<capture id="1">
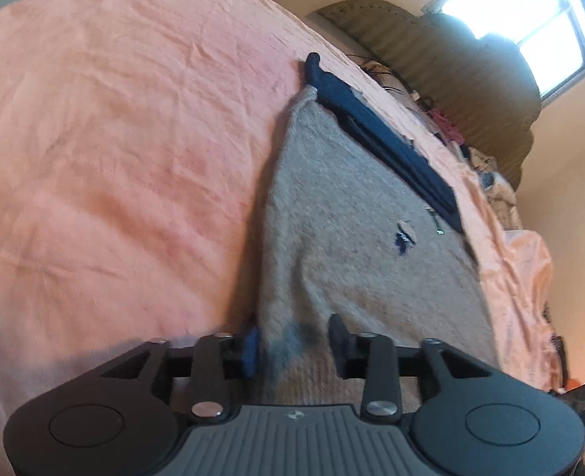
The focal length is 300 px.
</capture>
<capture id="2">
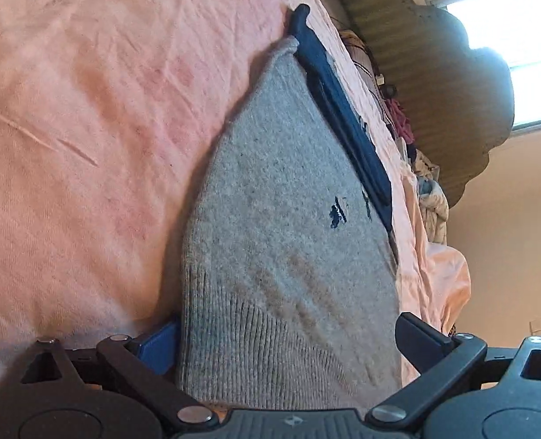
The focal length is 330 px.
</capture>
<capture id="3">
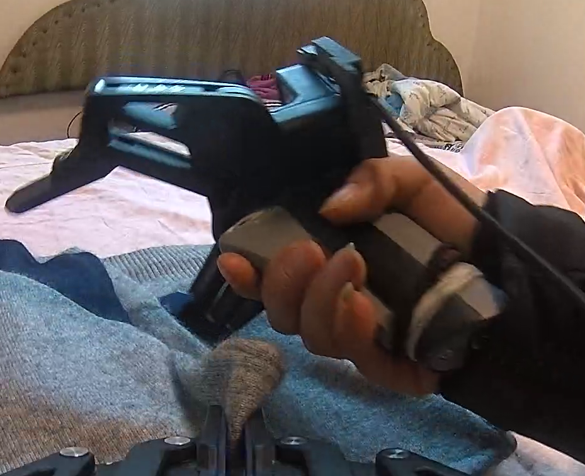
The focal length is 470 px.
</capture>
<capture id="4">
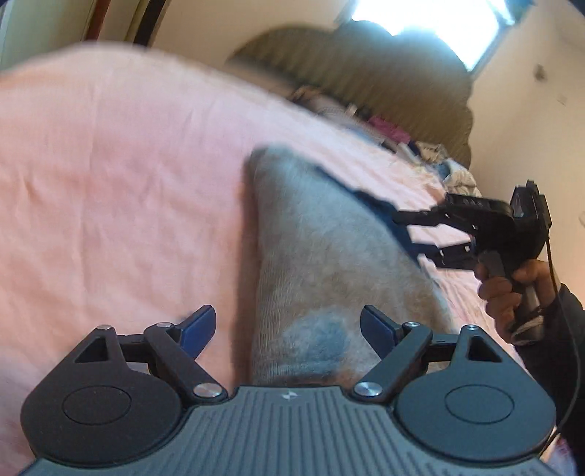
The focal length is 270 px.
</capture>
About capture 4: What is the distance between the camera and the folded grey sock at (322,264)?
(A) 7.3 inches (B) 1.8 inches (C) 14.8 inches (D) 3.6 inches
(A) 7.3 inches
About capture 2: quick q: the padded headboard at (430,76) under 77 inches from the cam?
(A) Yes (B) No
(A) Yes
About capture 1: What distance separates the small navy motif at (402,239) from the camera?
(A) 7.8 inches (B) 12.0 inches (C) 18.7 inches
(B) 12.0 inches
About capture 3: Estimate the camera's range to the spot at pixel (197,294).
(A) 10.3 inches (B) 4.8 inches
(A) 10.3 inches
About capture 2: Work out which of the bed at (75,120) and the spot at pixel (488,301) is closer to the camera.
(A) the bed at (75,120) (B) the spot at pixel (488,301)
(A) the bed at (75,120)
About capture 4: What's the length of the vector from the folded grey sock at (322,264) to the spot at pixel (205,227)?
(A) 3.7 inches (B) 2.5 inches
(A) 3.7 inches
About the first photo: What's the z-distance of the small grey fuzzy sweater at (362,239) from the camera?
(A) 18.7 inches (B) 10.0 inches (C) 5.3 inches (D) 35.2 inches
(B) 10.0 inches
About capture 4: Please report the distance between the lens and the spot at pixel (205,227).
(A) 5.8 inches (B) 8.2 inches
(B) 8.2 inches
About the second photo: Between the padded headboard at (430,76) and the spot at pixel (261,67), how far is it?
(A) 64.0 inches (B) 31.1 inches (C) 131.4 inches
(A) 64.0 inches
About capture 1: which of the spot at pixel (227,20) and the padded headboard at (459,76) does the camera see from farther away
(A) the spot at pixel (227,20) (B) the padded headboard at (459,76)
(B) the padded headboard at (459,76)
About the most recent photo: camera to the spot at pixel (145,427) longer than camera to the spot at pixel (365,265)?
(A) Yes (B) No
(B) No
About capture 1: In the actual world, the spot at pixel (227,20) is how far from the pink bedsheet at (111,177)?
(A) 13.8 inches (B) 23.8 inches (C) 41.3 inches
(A) 13.8 inches
